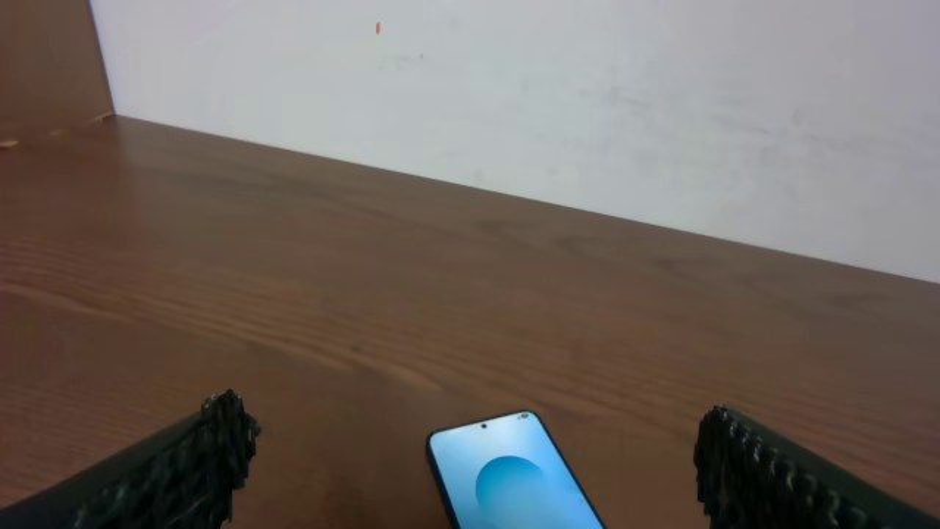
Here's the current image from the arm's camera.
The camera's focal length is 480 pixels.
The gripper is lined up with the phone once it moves 1.9 centimeters right and 14.8 centimeters down.
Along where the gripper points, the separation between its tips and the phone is 11.0 centimeters.
